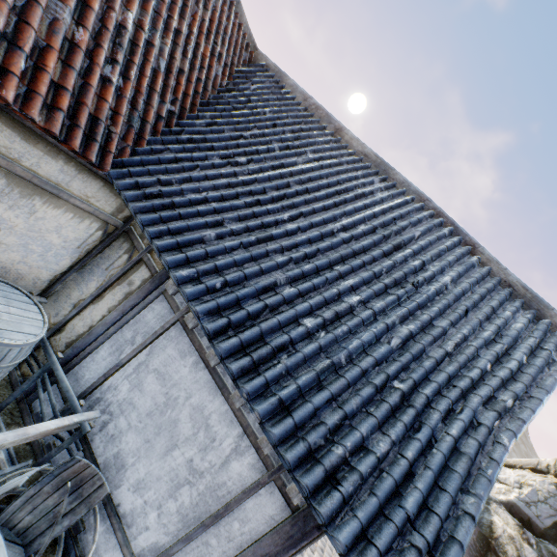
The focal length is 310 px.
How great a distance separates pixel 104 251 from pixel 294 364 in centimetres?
322

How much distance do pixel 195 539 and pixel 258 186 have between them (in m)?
3.90

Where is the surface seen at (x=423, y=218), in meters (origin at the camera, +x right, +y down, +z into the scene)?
(2.10, -0.86, 4.46)

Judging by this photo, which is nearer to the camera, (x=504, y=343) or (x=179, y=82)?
(x=504, y=343)

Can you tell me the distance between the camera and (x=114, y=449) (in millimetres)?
3505

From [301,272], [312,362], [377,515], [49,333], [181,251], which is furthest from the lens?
[49,333]

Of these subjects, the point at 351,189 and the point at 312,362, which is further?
the point at 351,189

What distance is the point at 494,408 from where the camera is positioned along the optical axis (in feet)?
9.30

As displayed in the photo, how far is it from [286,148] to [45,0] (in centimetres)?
291

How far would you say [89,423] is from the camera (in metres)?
3.38

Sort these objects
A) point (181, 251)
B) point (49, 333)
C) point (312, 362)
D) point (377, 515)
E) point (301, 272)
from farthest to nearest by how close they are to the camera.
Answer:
point (49, 333)
point (301, 272)
point (181, 251)
point (312, 362)
point (377, 515)

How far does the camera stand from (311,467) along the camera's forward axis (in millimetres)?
2118

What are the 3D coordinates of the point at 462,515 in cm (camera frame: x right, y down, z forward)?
(136, 174, 218)

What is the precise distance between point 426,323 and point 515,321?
1.44 metres

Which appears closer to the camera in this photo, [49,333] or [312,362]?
[312,362]

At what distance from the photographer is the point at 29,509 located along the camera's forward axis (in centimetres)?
307

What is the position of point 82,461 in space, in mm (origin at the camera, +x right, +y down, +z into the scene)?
(-1883, 1769, 2958)

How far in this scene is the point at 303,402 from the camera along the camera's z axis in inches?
94.5

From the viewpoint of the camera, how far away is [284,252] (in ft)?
11.1

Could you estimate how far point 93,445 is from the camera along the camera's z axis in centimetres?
359

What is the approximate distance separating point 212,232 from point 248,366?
57.9 inches

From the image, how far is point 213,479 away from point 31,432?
1.73 meters

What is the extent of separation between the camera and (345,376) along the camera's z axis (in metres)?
2.61
